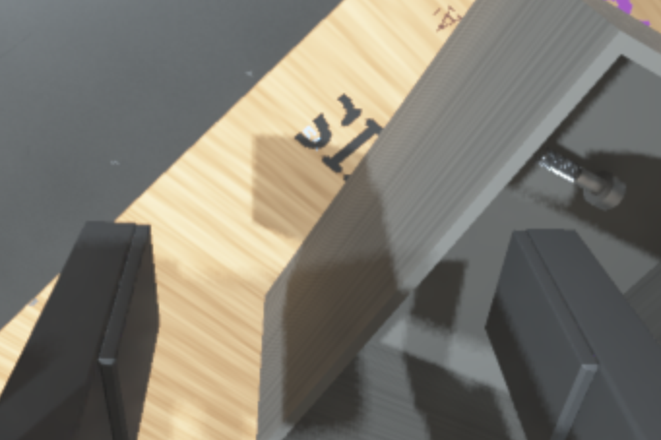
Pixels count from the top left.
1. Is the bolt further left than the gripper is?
No.
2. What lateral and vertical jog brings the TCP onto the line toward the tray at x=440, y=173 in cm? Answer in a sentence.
To aim the arm at the tray, jog it 1.8 cm to the right and 1.6 cm up.
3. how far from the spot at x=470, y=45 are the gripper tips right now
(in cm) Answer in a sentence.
The gap from the gripper tips to the spot at x=470, y=45 is around 4.9 cm.
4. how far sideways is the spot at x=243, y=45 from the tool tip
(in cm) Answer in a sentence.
I need to move sideways to line up with the spot at x=243, y=45, and the move is 1.5 cm to the left.
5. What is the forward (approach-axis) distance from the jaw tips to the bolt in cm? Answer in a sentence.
Ignoring sideways offset, the bolt is ahead of the fingertips along the gripper's pointing direction by 2.8 cm.
